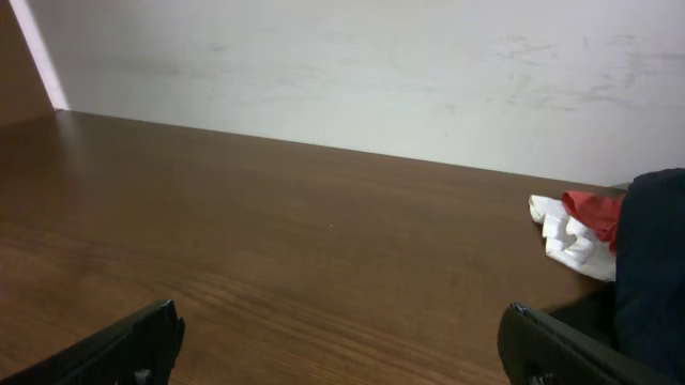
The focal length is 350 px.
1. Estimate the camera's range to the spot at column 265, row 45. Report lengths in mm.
634 millimetres.
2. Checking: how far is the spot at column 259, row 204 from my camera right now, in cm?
48.9 centimetres.
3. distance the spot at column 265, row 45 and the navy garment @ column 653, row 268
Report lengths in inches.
24.6 inches.
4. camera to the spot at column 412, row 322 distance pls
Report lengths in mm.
309 millimetres.
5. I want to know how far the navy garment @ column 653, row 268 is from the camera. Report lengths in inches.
11.8 inches.
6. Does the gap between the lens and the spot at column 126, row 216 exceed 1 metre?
No.
